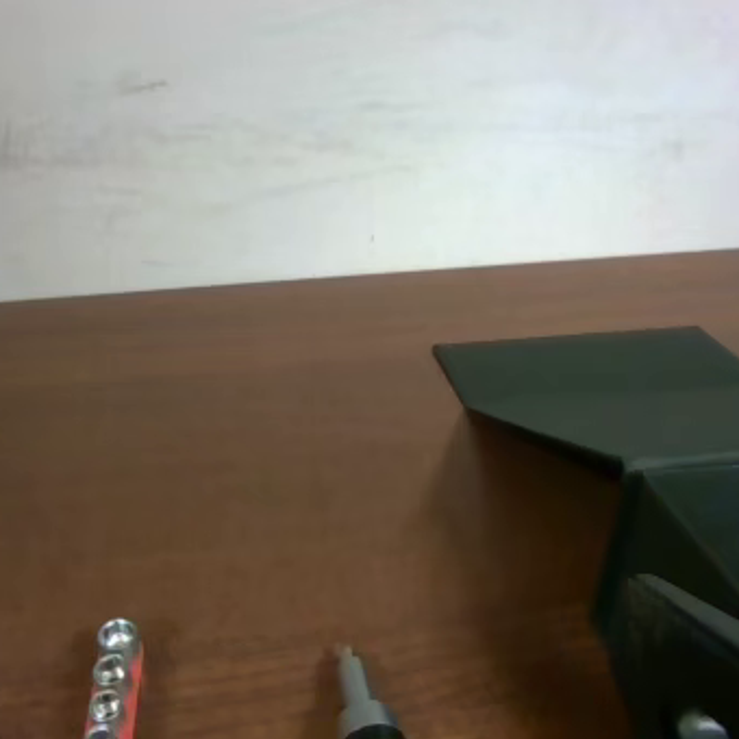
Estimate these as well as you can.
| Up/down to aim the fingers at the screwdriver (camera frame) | Down |
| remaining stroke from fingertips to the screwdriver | 9.5 cm |
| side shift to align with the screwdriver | Right 2.8 cm |
